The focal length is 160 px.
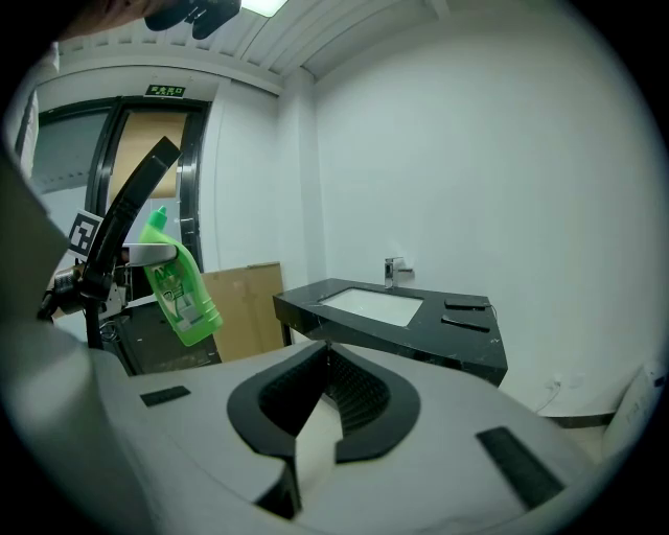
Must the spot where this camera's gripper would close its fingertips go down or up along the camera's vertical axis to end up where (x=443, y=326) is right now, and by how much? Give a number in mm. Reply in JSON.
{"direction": "down", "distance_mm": 132}

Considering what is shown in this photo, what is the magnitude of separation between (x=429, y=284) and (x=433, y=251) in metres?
0.17

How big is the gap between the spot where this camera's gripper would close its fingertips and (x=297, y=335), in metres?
1.33

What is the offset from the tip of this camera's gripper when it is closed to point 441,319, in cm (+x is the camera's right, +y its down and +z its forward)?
(37.0, 12.2, 34.2)

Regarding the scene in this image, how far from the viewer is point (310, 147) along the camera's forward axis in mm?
1023

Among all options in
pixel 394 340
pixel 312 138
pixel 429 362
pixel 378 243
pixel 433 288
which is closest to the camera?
pixel 429 362

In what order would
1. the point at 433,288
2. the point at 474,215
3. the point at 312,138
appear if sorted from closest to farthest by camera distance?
the point at 474,215 < the point at 433,288 < the point at 312,138

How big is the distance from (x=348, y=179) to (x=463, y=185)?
667 mm

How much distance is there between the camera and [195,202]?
3.167ft

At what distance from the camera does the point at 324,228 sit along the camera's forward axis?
45.86 inches

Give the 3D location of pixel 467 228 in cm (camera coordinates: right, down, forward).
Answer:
(60.8, -17.4, 57.1)

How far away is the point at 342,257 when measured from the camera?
3.608 ft

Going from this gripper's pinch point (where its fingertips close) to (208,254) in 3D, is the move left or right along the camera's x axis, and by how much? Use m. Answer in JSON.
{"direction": "left", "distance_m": 0.804}

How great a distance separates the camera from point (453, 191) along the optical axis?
0.58m

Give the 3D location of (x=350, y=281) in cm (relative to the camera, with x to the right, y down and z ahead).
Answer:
(12.3, 10.0, 105.3)

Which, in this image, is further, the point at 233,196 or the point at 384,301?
the point at 233,196

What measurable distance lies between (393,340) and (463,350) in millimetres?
183

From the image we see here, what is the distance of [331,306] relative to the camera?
0.69 m

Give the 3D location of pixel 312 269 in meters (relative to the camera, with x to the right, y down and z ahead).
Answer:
(-0.145, 0.016, 1.110)

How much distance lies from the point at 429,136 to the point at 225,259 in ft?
4.63

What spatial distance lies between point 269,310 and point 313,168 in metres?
1.14

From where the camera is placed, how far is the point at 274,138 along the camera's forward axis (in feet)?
3.63

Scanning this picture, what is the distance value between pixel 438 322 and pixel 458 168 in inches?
26.74

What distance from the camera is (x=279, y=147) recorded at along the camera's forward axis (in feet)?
3.54

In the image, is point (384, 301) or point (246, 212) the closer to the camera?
point (384, 301)

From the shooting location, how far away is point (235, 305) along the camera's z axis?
98.7cm

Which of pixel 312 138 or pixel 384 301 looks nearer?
pixel 384 301
